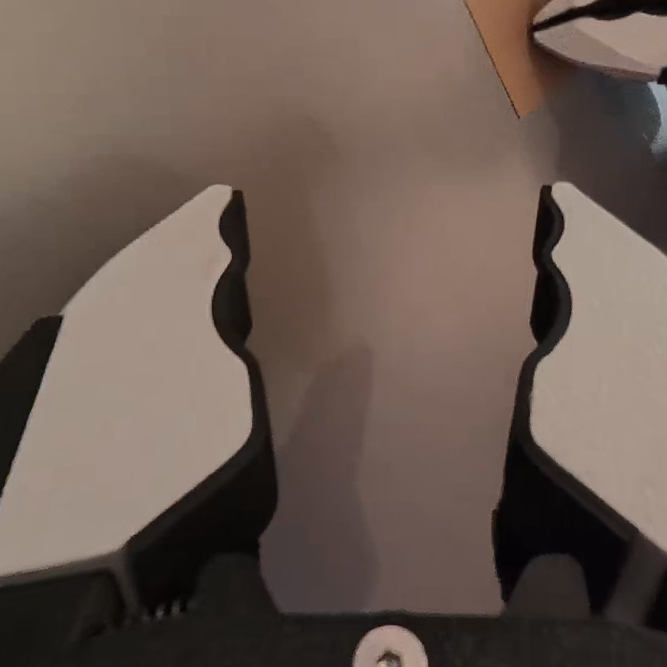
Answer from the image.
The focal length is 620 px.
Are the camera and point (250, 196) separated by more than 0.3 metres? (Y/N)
N.

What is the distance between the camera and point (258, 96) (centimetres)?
17.5 centimetres.

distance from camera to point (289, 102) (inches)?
7.1 inches.

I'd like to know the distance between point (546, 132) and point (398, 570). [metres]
0.183 metres.

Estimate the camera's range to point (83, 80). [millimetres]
149 millimetres.

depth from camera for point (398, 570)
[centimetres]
20.0 centimetres.

